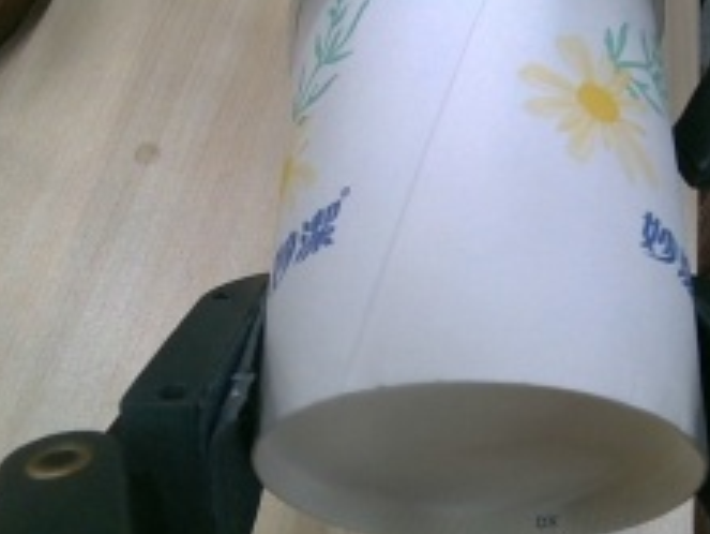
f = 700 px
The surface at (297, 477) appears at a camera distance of 77 millimetres.
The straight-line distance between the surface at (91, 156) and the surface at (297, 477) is 126 millimetres.
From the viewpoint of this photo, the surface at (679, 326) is 67 millimetres away.
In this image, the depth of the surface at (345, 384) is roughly 60 millimetres.
